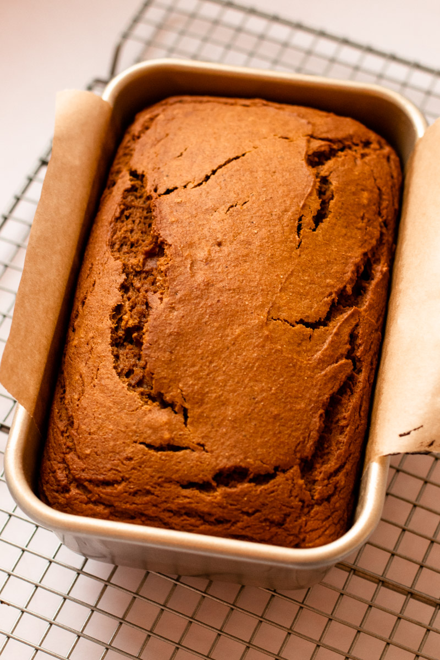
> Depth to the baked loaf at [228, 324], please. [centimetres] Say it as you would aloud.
thirty-four centimetres
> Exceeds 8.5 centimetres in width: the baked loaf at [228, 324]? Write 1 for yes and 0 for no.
1
